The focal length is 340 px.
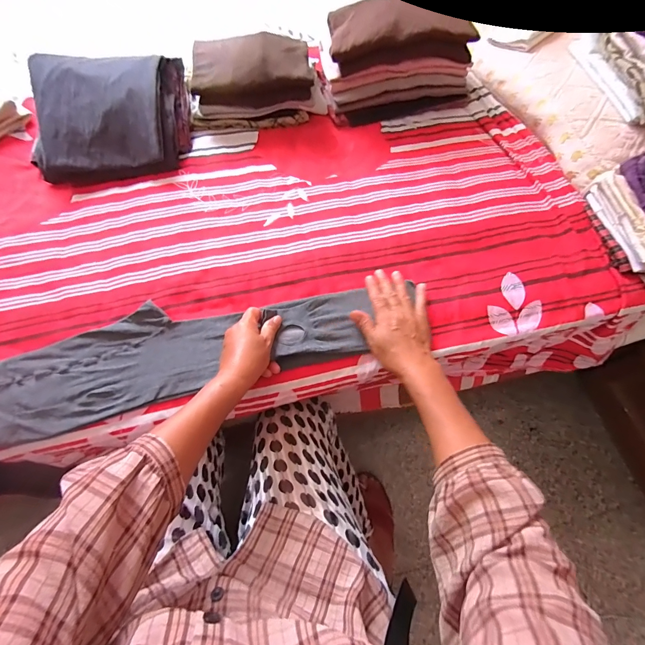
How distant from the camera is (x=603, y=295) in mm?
546

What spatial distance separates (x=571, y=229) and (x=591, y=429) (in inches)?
24.97

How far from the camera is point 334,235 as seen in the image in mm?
588

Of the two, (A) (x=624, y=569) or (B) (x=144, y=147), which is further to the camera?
(A) (x=624, y=569)

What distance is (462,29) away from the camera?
66.5cm

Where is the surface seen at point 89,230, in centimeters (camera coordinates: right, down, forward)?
(-40.0, -15.8, 58.8)

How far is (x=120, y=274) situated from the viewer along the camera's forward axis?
0.55 meters

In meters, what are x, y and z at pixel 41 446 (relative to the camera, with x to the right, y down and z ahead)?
(-0.382, 0.168, 0.466)

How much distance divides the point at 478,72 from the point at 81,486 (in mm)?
1034

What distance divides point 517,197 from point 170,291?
0.62m

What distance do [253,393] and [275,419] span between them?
6.9 cm

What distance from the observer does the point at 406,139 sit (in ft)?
2.31

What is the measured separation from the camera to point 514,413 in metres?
0.93

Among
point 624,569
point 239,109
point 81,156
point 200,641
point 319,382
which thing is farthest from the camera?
point 624,569

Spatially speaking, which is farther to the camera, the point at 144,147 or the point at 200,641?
the point at 144,147

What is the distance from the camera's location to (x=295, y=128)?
2.374ft

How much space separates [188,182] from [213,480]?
1.719 feet

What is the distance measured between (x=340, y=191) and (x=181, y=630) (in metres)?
0.62

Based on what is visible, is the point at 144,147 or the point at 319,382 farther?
the point at 144,147

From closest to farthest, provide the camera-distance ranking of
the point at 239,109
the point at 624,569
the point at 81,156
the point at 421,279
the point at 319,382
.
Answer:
the point at 319,382
the point at 421,279
the point at 81,156
the point at 239,109
the point at 624,569

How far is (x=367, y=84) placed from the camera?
68.2cm

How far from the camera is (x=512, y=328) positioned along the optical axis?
1.747 ft

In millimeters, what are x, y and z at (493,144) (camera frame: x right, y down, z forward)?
(345, -359, 692)
